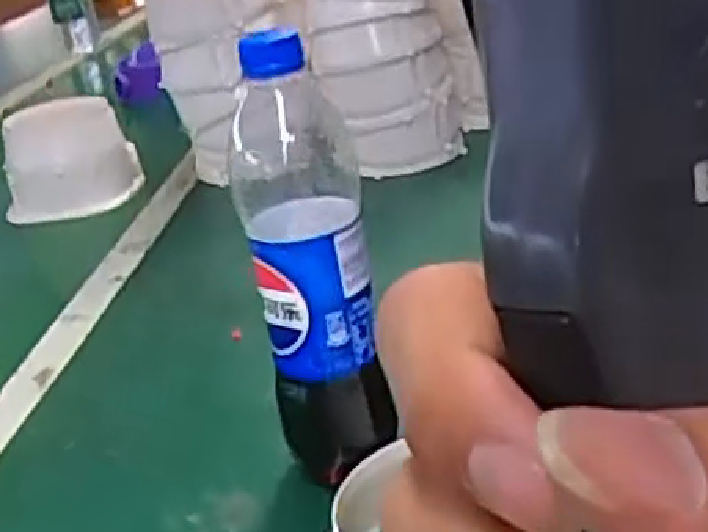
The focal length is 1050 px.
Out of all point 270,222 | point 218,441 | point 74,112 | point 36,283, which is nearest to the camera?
point 270,222

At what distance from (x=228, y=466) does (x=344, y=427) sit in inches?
3.24

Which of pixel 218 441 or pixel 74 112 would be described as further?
pixel 74 112

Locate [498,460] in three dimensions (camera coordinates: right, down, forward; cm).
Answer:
(1.8, 2.5, 13.4)

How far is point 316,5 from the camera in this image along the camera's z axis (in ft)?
3.197

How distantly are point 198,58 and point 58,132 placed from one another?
0.178m

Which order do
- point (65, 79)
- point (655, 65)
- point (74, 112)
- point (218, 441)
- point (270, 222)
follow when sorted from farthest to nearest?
point (65, 79)
point (74, 112)
point (218, 441)
point (270, 222)
point (655, 65)

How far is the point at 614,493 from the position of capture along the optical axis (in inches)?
4.46

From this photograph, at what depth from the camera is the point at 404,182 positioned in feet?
3.469

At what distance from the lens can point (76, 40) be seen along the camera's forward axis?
2.038 meters

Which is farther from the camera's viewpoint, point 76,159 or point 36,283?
point 36,283

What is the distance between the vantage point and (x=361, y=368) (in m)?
0.536

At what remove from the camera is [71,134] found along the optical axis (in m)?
1.090

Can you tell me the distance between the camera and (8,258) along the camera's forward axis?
131.9 centimetres

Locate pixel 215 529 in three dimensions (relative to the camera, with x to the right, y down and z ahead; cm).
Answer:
(-7.2, 13.7, 54.1)

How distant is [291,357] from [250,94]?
0.443 feet

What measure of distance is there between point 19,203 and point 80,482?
0.580 m

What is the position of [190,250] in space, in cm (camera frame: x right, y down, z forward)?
(-15.3, -1.5, 97.6)

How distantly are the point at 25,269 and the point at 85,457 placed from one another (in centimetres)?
75.5

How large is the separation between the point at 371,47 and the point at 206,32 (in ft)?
0.532

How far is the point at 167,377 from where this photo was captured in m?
0.735

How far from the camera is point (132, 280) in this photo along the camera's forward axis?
897 mm
